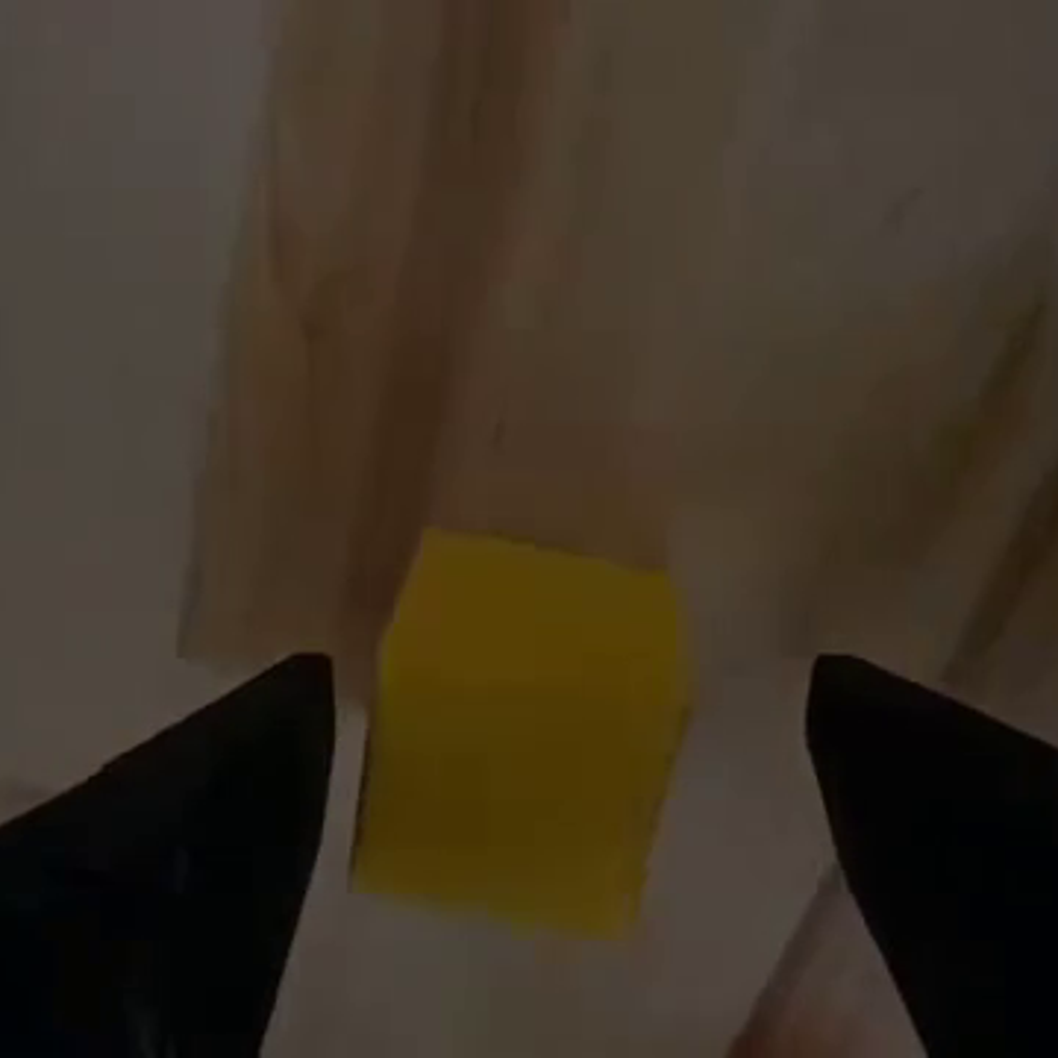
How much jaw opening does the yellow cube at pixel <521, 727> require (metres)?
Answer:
0.028 metres
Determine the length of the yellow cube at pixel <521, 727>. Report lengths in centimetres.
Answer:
4.0 centimetres
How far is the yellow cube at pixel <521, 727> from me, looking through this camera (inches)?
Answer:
3.5 inches
